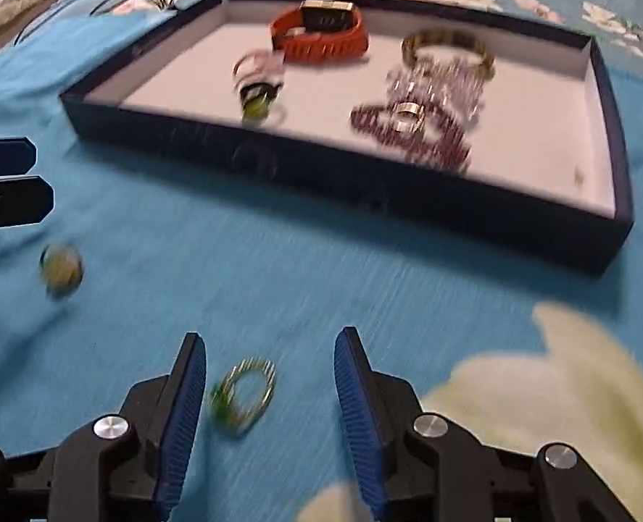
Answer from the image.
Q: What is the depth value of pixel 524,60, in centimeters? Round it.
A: Depth: 26 cm.
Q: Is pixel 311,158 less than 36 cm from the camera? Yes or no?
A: Yes.
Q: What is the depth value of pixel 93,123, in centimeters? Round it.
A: Close to 22 cm.
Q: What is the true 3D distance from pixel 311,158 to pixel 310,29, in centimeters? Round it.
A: Straight line: 18 cm.
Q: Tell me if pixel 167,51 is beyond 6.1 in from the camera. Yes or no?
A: Yes.
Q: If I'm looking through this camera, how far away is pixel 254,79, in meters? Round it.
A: Its depth is about 0.26 m.
